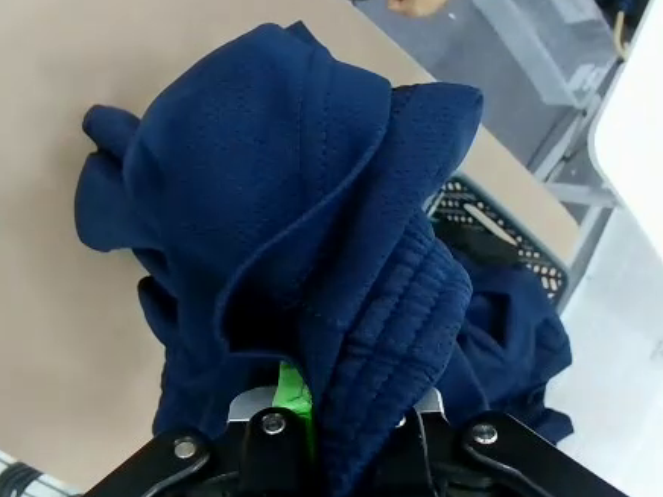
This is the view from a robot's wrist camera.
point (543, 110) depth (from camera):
184.1 cm
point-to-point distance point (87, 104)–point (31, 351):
24.2 cm
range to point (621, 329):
167.1 cm
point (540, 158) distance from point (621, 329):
66.4 cm
